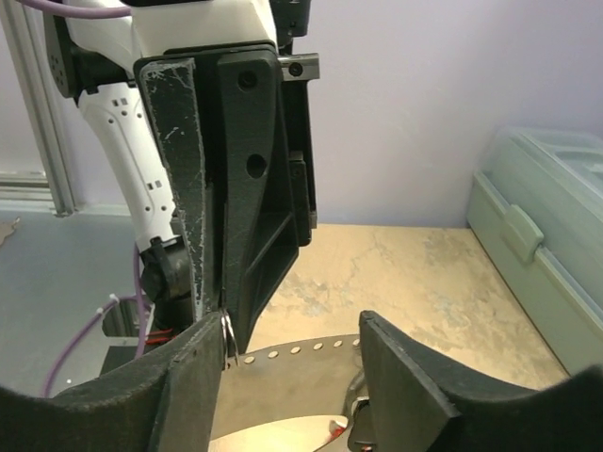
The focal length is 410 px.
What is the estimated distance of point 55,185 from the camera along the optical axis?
725mm

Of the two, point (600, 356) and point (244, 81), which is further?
point (600, 356)

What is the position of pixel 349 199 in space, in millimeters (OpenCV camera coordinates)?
(96, -54, 830)

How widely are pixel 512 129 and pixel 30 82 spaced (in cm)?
82.2

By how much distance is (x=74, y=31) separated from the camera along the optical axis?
0.414 m

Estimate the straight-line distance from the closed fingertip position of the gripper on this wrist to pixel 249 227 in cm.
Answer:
3.6

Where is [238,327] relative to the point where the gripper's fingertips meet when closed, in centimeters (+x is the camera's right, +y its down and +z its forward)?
(-2.1, 1.1, 1.1)

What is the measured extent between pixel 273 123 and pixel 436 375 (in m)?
0.113

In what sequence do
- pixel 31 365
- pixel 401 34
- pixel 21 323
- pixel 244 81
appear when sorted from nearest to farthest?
pixel 244 81 → pixel 31 365 → pixel 21 323 → pixel 401 34

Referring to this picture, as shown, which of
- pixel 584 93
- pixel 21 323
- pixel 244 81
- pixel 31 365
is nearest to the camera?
pixel 244 81

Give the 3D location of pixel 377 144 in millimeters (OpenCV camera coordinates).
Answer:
(141, -152, 769)

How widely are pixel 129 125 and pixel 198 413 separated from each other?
42.9 cm

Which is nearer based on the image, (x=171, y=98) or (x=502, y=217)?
(x=171, y=98)

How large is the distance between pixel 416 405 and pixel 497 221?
0.726m

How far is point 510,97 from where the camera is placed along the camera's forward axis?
735mm

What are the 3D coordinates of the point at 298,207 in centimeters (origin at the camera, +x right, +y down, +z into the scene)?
(-0.2, -0.9, 20.3)

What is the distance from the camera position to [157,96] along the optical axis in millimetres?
160

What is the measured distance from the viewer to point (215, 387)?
126mm

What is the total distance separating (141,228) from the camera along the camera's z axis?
476mm

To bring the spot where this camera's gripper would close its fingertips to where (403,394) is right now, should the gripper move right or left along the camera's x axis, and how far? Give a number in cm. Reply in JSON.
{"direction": "right", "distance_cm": 2.7}

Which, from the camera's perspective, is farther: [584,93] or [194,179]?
[584,93]

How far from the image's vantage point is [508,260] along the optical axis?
2.282 feet

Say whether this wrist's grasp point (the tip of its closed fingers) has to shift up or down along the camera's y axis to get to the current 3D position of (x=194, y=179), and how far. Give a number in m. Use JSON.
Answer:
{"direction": "up", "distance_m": 0.047}

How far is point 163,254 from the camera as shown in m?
0.470

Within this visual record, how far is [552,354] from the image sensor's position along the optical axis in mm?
589

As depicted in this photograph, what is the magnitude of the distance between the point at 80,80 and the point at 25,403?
498 millimetres

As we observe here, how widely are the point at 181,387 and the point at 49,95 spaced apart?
0.717 meters
